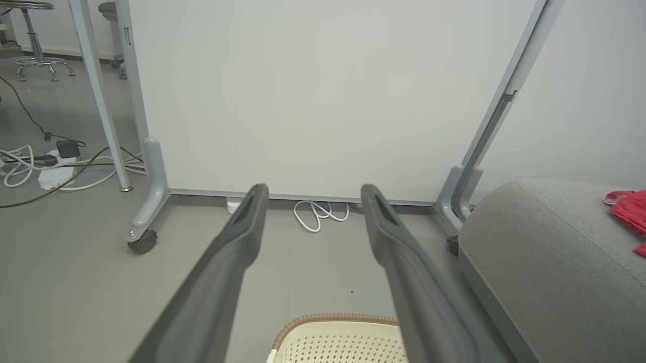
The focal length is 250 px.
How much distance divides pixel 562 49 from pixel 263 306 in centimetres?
103.8

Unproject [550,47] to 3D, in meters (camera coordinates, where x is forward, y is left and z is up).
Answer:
(0.647, -0.625, 0.349)

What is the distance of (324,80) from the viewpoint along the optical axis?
2.085 feet

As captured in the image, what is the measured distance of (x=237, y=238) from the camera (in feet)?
0.25

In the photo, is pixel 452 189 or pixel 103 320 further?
pixel 452 189

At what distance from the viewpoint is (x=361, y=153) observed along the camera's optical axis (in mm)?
761

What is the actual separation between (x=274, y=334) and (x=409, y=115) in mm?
652

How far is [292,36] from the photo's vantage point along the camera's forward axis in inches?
22.61

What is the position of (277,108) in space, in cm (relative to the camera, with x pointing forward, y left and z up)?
(65.8, 12.1, 17.7)

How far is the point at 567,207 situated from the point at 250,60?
0.75 m

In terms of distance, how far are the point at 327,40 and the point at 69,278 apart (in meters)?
0.82

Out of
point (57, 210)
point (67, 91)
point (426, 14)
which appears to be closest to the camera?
point (426, 14)

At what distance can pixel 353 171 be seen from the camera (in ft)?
2.61

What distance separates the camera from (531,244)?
1.551ft

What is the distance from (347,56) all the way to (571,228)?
0.58 metres

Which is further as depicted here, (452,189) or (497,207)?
(452,189)

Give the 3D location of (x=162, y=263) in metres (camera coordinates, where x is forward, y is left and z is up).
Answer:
(0.610, 0.404, -0.227)

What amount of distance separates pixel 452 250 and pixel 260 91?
768 millimetres

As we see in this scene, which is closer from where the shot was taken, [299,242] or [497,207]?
[497,207]

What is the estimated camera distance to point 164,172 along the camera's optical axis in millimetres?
716

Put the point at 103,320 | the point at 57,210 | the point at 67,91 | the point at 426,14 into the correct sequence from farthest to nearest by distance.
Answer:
the point at 67,91 > the point at 57,210 > the point at 426,14 > the point at 103,320

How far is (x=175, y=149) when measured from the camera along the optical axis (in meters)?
0.69

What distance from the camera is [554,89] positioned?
713mm
